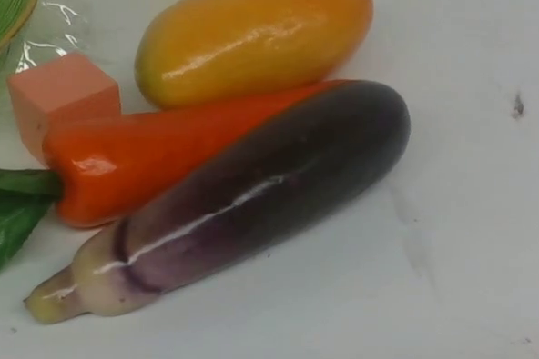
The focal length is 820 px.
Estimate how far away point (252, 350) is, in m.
0.28
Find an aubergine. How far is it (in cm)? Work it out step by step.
Location: (299, 166)
Endpoints: (52, 323), (402, 100)
Apparent size = √((402 - 52)² + (323 - 100)²) = 415 px
Physical size ≈ 16.1 cm
Distance from the camera = focal length × physical size / apparent size = 820 × 16.1 / 415 = 31.8 cm
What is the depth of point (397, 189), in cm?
33.6
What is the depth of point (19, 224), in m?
0.30
